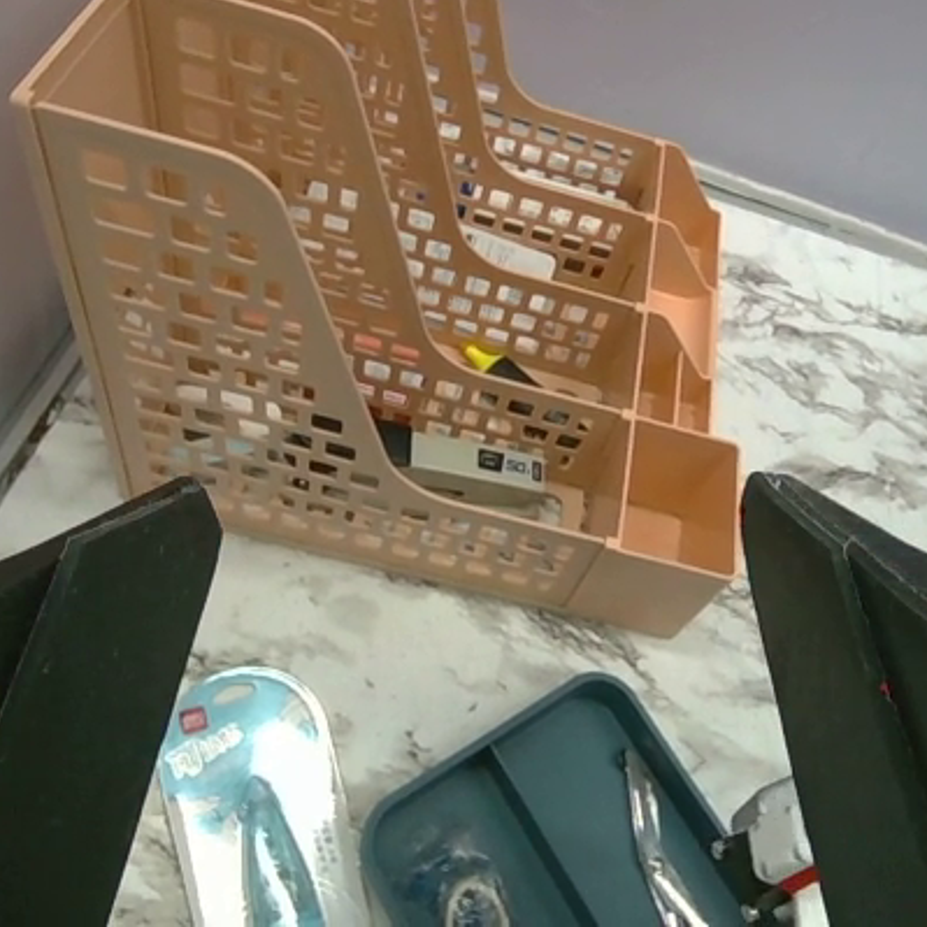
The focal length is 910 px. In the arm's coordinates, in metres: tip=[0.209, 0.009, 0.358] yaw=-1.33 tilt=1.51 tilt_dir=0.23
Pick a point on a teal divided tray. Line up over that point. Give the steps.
Teal divided tray: pixel (530, 793)
Where the gripper would land: (358, 852)
Gap right in the image ≈ 0.084 m
Gap up in the image ≈ 0.032 m
Image right, in the arm's axes = (cos(yaw), sin(yaw)) = (cos(-1.33), sin(-1.33)) = (0.238, -0.971)
Image up, in the arm's axes = (-sin(yaw), cos(yaw)) = (0.971, 0.238)
Move = gap right * image right + gap up * image up = 0.084 * (0.238, -0.971) + 0.032 * (0.971, 0.238) = (0.051, -0.074) m
Target = tip + move = (0.209, 0.009) + (0.051, -0.074) = (0.260, -0.065) m
Length of the move = sqrt(0.051^2 + (-0.074)^2) = 0.090 m
Lined up already (within 0.02 m)? 0.090 >= 0.02, so no
